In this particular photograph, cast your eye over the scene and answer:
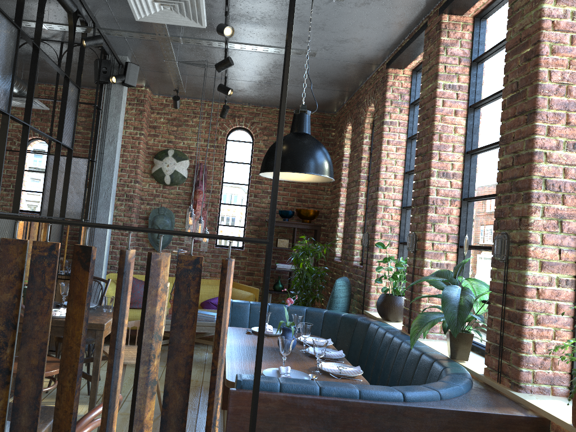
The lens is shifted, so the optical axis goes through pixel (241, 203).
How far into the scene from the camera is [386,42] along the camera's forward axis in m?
4.58

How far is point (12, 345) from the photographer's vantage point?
1123 mm

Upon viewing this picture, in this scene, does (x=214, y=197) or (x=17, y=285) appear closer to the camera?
(x=17, y=285)

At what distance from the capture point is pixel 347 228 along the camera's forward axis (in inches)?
231

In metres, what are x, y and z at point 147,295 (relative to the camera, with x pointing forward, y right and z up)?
(1.12, -0.21, -0.21)

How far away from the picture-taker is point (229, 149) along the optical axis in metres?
7.28

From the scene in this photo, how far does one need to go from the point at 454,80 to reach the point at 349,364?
2183mm

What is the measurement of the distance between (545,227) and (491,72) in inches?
59.2

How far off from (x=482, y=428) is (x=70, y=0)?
363 centimetres

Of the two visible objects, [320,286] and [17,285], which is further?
[320,286]

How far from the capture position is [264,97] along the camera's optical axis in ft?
22.2

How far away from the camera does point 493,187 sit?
3.26m

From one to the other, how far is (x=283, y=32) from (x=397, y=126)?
1.44 metres

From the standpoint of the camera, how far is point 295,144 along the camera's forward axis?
327cm

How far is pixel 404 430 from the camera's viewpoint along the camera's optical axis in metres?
2.07

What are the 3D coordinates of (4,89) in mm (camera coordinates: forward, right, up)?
(3261, -1559, 747)

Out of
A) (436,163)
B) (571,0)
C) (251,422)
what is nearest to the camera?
(251,422)

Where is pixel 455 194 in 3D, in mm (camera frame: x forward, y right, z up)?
(3605, 1563, 60)

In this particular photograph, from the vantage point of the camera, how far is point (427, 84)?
3825 millimetres

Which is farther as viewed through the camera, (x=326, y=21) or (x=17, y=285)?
(x=326, y=21)

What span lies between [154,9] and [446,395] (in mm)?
2869

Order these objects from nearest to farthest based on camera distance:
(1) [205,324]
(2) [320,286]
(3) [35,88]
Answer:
1. (1) [205,324]
2. (2) [320,286]
3. (3) [35,88]

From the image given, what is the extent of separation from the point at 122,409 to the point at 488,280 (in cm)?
282
